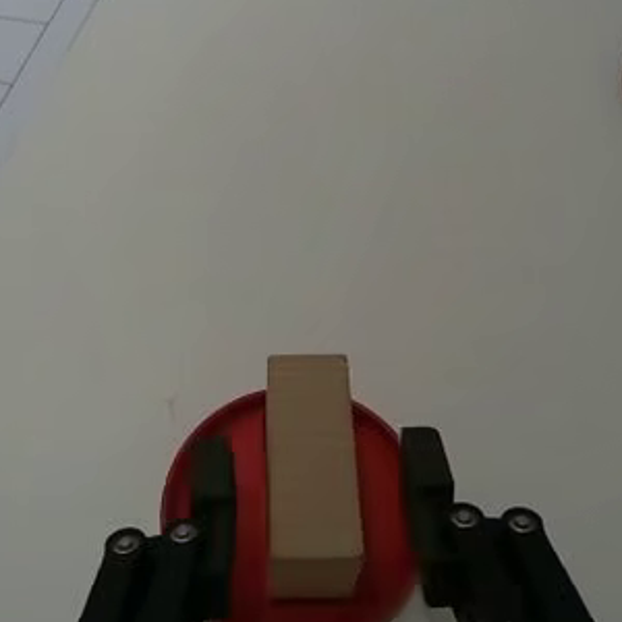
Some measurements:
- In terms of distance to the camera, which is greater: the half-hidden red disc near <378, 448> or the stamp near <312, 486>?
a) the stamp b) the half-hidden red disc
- b) the half-hidden red disc
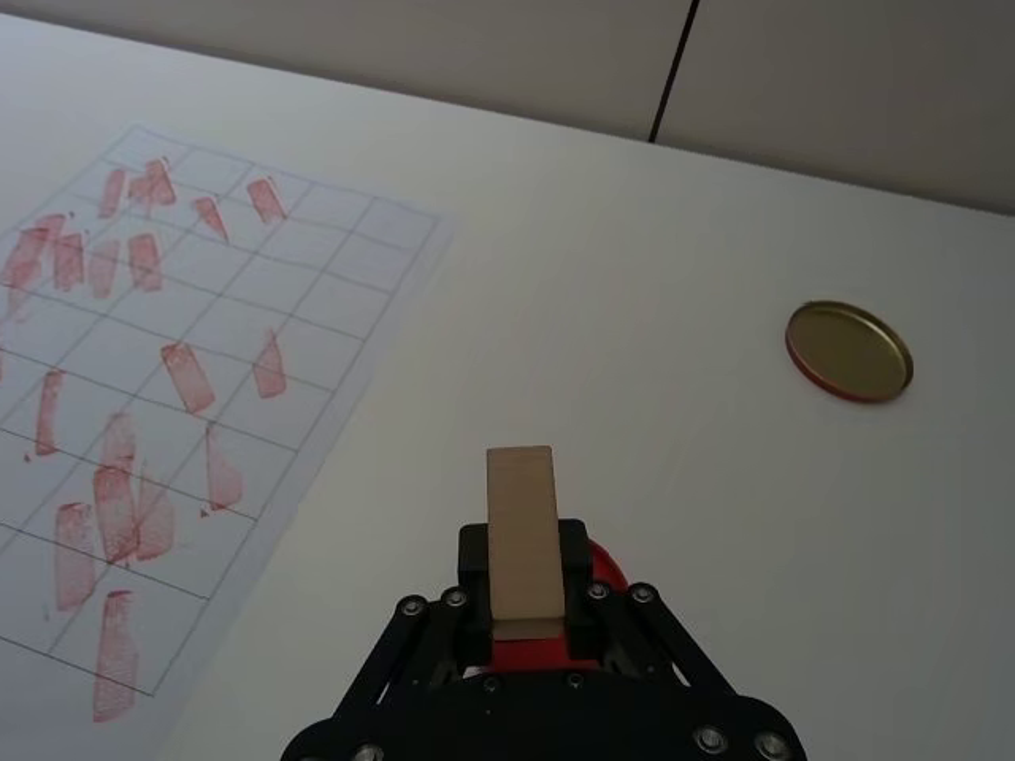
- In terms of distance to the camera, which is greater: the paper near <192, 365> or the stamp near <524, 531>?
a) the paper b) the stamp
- a) the paper
